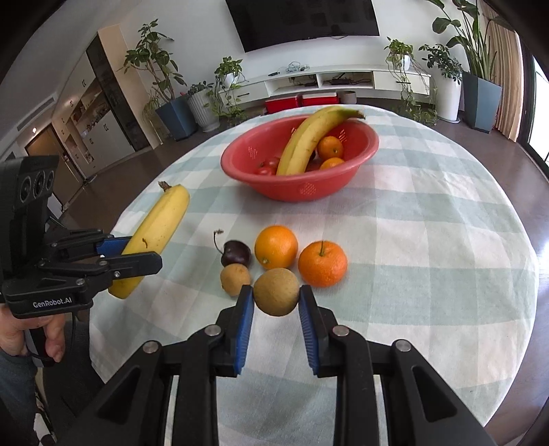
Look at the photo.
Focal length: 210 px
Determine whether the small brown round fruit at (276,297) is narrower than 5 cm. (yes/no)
yes

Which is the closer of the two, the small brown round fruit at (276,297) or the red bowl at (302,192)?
small brown round fruit

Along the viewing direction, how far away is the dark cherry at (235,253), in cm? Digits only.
19

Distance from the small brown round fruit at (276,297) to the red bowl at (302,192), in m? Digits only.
0.13

